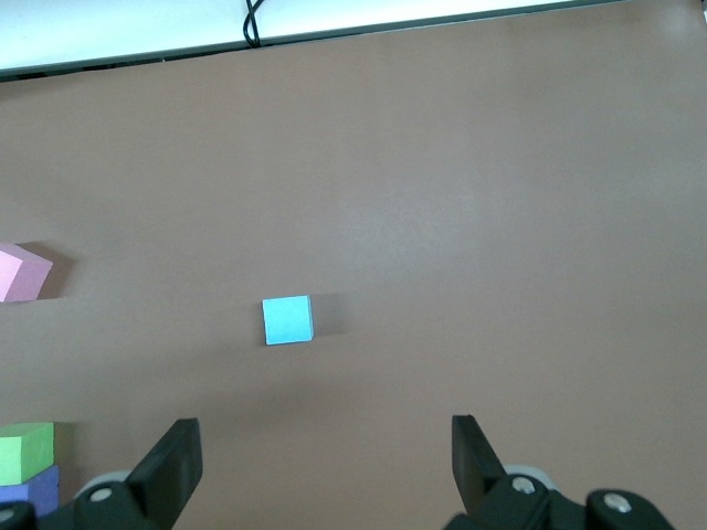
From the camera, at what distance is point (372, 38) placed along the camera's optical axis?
0.633 meters

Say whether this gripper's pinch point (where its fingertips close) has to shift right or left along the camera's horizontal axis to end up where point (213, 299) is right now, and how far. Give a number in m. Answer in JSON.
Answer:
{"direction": "left", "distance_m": 0.193}

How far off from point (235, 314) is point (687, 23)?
0.804 metres

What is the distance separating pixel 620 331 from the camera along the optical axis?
62.7 centimetres

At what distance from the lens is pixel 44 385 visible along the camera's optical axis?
0.601 meters

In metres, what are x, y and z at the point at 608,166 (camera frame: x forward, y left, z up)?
(0.635, -0.377, 0.151)

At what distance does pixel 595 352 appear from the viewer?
2.051ft

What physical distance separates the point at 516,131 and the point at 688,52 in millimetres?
293

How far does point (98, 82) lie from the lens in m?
0.620

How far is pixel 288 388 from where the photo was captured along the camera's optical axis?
61.2cm

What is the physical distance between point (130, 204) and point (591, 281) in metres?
0.683

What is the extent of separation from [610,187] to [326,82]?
451 mm

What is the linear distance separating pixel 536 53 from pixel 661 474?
651 mm

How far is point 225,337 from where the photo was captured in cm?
61.1

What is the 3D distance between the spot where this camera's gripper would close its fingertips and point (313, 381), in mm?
464

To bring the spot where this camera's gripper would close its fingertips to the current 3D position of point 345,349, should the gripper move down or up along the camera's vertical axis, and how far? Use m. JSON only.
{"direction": "down", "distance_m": 0.059}

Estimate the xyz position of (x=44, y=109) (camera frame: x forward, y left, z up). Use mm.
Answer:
(616, 453, 228)

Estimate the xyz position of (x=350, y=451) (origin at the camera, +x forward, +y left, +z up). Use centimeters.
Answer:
(61.2, 0.8, -26.5)

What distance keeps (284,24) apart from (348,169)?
0.767 feet

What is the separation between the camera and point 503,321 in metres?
0.624

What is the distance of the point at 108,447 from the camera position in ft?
1.971

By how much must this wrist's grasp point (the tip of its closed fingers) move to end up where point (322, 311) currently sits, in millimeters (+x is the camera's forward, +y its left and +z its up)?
(453, 38, -5)
